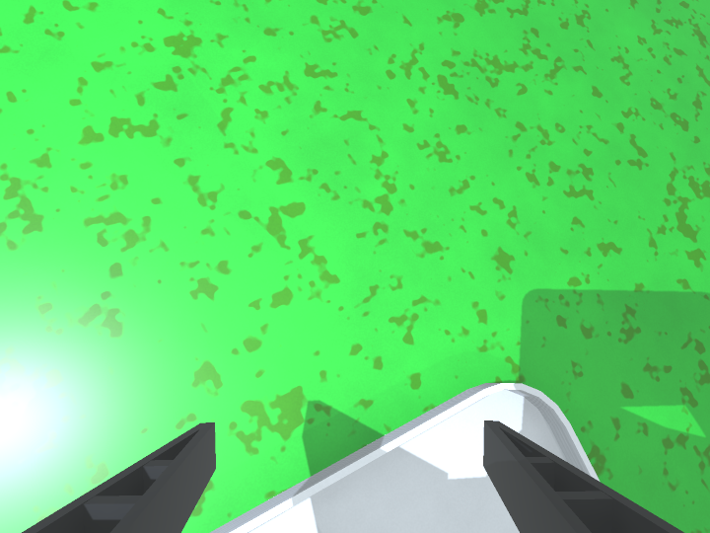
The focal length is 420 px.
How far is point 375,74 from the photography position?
22.2 cm

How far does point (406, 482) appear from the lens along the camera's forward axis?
16.8cm

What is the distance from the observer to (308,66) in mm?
213

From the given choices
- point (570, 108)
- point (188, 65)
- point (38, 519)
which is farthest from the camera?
point (570, 108)

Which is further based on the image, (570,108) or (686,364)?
(570,108)

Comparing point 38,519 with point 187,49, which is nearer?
point 38,519

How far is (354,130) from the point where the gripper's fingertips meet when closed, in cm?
14.9

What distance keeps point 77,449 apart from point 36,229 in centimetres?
8.4

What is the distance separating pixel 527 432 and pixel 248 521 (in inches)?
4.69

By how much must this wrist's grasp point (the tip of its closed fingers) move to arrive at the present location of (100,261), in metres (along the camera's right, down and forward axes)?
(-0.099, -0.050, 0.053)

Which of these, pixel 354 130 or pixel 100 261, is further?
pixel 354 130

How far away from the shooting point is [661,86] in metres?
0.271

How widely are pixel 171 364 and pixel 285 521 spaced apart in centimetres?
7.2

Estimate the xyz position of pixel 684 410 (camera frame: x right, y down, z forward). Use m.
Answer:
(0.163, 0.071, 0.210)

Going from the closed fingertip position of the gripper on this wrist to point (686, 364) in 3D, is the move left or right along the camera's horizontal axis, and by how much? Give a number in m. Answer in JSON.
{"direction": "right", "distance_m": 0.171}

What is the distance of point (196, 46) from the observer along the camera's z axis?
0.202m

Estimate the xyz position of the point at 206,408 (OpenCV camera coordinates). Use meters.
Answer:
(-0.056, 0.054, 0.161)

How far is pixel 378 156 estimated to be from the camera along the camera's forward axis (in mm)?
209

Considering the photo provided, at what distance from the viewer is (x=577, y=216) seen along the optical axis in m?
0.227

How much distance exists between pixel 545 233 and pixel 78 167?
0.218 metres

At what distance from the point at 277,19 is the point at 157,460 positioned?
209 millimetres

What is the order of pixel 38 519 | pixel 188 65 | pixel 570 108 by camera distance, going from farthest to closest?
pixel 570 108, pixel 188 65, pixel 38 519

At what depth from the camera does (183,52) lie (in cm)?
20.0

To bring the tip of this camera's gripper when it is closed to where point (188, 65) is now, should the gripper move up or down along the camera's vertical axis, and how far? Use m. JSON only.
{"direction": "up", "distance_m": 0.141}

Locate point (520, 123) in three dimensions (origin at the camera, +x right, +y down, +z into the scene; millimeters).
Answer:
(91, -79, 235)

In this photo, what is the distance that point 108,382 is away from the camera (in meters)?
0.156

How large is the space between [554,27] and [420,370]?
0.752 ft
